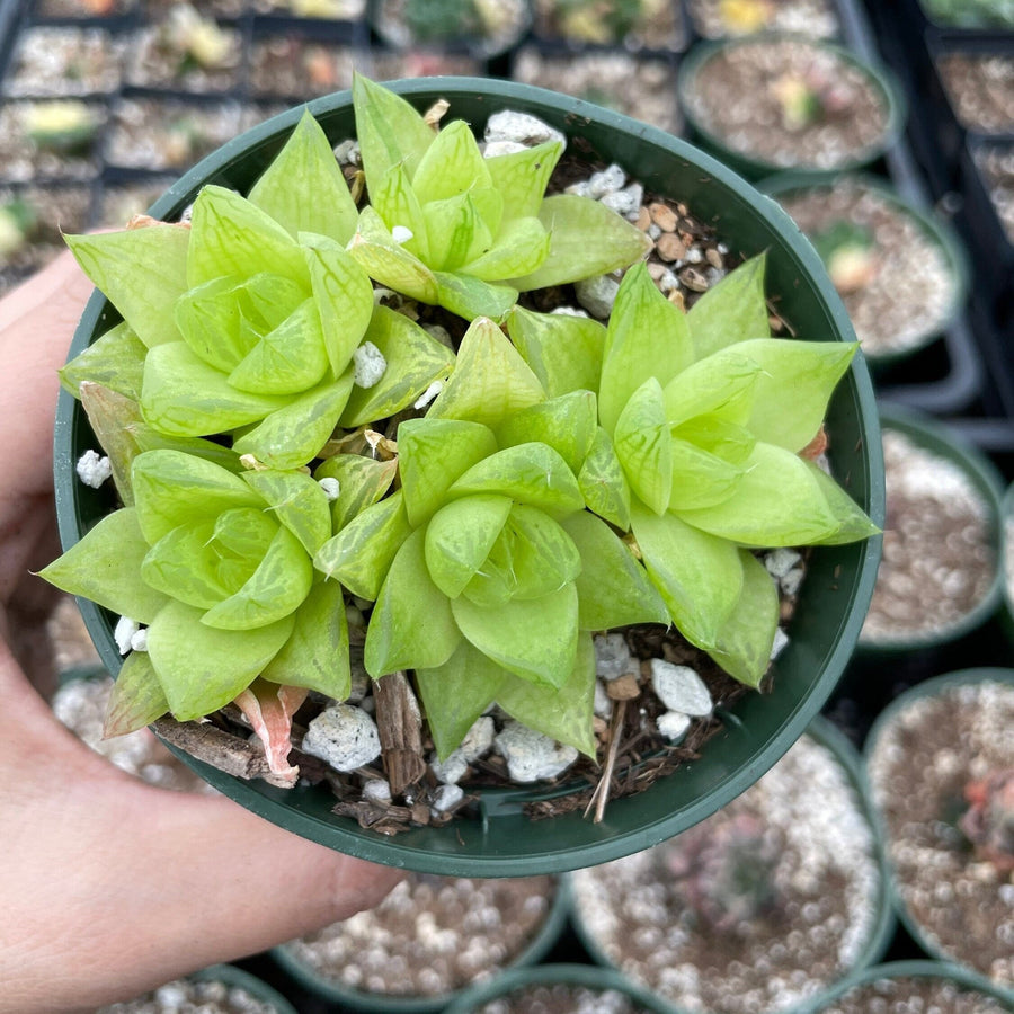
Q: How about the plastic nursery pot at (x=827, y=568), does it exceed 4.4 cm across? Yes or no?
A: Yes
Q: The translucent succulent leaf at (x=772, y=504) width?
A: 1.3 cm
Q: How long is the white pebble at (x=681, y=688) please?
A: 1.1 cm
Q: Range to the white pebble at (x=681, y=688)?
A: 19.9 cm
